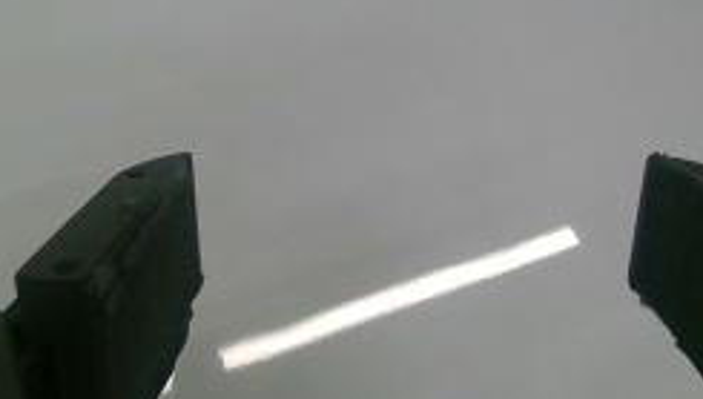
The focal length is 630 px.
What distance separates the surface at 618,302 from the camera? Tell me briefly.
16.0 cm, roughly.
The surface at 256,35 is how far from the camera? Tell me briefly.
I'd say 18.3 cm.
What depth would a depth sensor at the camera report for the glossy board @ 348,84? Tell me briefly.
Somewhere near 18.0 cm.
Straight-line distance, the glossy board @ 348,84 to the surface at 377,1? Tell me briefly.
Around 3.6 cm, point to point.
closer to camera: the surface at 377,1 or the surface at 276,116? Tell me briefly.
Looks like the surface at 276,116.
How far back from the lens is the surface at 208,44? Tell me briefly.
About 17.9 cm from the camera.
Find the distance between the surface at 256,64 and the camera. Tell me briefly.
17.8 cm.
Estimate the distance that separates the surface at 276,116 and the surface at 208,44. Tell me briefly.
It comes to 3.1 cm.
